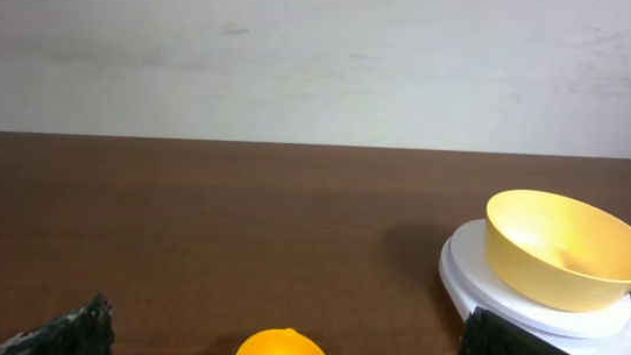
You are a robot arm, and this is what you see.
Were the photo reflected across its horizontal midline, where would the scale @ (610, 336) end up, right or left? Right
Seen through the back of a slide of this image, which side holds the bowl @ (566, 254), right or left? Left
